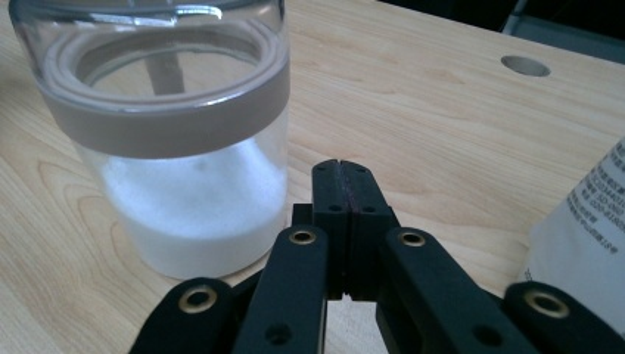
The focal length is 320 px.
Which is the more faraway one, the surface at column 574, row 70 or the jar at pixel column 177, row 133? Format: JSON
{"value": "surface at column 574, row 70"}
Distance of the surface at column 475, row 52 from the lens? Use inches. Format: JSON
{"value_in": 14.0}
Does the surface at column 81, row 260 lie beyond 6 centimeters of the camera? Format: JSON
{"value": true}
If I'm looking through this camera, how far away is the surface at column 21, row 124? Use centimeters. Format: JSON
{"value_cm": 21.7}
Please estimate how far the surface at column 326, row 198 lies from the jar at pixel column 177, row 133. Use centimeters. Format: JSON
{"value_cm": 4.4}
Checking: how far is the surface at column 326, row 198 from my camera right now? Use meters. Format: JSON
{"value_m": 0.088}
